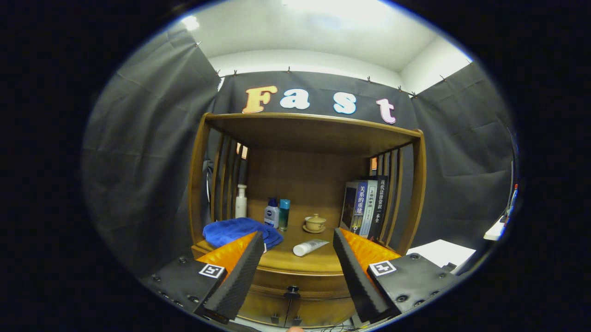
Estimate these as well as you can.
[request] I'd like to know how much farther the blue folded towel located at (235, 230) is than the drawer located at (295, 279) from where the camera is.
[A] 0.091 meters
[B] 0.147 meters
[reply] [A]
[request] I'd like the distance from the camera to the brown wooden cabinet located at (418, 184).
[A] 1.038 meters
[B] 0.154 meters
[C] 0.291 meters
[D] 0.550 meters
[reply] [C]
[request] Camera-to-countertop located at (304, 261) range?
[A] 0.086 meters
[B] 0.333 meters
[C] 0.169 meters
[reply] [B]
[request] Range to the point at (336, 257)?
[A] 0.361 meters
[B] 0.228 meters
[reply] [A]
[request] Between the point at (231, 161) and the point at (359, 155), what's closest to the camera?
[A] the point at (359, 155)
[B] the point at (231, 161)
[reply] [B]
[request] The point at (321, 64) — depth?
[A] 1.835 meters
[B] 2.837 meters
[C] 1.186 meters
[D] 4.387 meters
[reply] [C]
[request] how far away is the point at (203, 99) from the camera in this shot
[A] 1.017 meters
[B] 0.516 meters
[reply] [A]
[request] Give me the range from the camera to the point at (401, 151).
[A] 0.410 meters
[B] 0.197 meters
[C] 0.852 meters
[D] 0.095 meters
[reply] [A]
